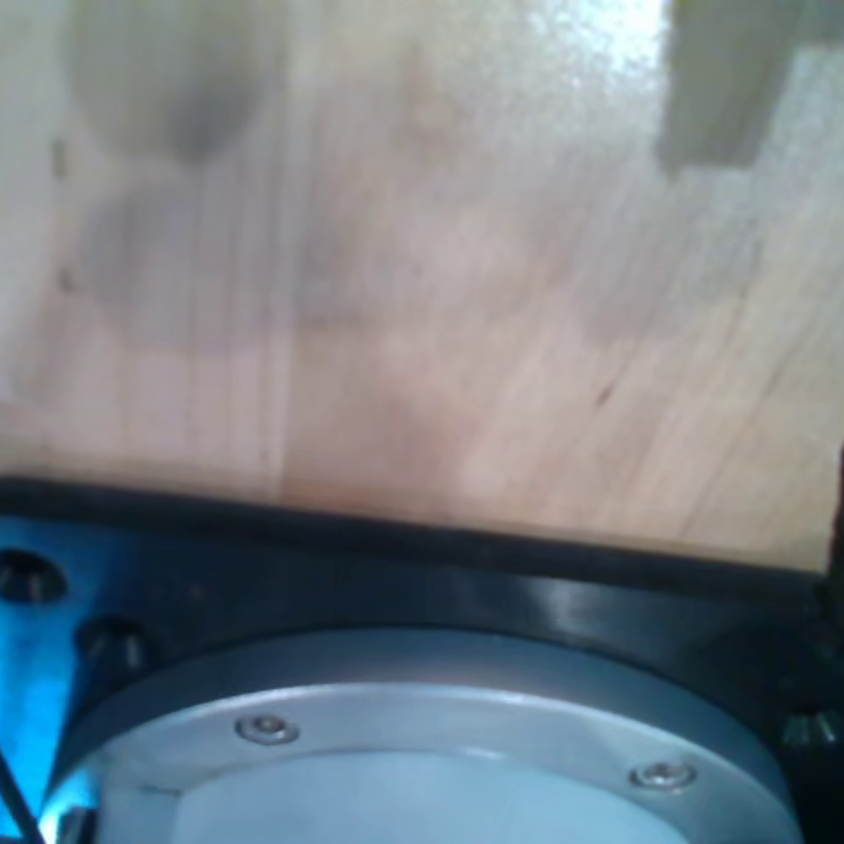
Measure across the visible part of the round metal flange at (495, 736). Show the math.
Actual span ≈ 9.8 cm
Edge pixels: (67, 736), (753, 736)
Span in the image = 753 - 67 = 686 px
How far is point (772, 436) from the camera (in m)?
0.120
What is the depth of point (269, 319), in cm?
11.4
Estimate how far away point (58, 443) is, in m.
0.130
